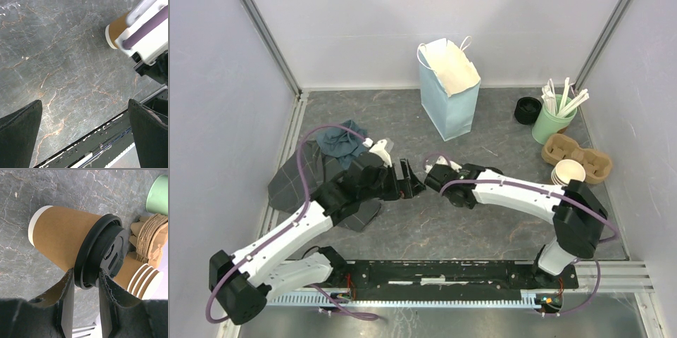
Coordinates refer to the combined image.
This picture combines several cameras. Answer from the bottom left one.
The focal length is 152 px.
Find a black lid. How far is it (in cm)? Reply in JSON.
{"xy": [102, 252], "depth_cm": 13.2}
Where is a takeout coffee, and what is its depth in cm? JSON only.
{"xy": [60, 238], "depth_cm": 15.1}
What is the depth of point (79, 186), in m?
0.234
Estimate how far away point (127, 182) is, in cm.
31.3
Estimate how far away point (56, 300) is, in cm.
7.4
